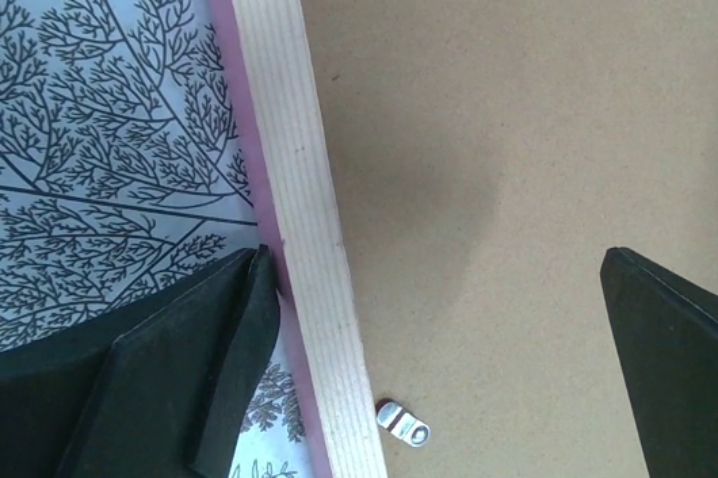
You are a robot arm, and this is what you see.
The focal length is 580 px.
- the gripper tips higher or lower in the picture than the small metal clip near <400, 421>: Higher.
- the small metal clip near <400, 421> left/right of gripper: Left.
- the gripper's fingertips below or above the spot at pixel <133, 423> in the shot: Above.
